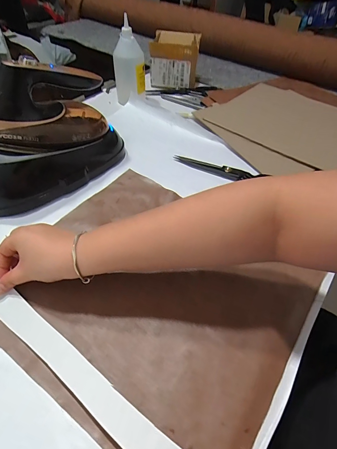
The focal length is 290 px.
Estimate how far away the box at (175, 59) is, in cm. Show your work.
Opposite edges: (175, 31), (175, 89)
True span ≈ 16.9 cm
Apparent span = 89 - 31 = 58 px
Depth = focal length · true span / apparent span = 290 · 16.9 / 58 = 84.5 cm
